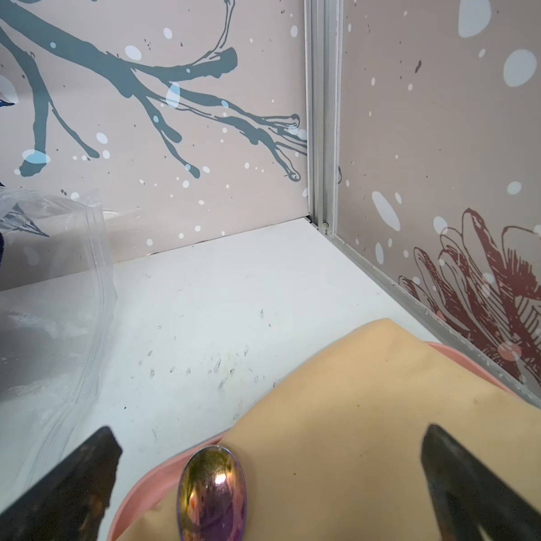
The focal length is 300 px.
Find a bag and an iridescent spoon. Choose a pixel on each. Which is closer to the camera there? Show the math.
Bag: at (65, 281), depth ≈ 41.4 cm
Iridescent spoon: at (212, 491), depth ≈ 17.3 cm
Depths: 17.3 < 41.4
Answer: iridescent spoon
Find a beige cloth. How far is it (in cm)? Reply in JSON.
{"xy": [393, 422], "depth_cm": 20.2}
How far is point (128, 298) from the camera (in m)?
0.368
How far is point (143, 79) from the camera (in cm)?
41.6
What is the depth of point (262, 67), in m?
0.458
